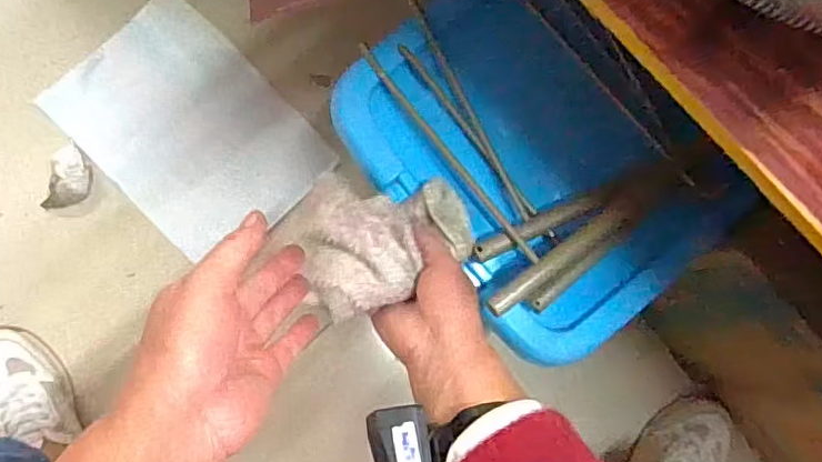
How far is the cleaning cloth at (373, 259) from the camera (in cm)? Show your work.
Edges: (293, 242), (474, 242)
Real span ≈ 13.1 cm
Span in the image = 474 - 293 = 181 px
Focal length ≈ 640 px
Distance = focal length × real span / span in the image = 640 × 13.1 / 181 = 46.3 cm
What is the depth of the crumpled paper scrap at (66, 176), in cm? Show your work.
Edges: (73, 142), (58, 210)
Real span ≈ 7.5 cm
Span in the image = √((73 - 58)² + (210 - 142)²) = 70 px
Distance = focal length × real span / span in the image = 640 × 7.5 / 70 = 68.6 cm
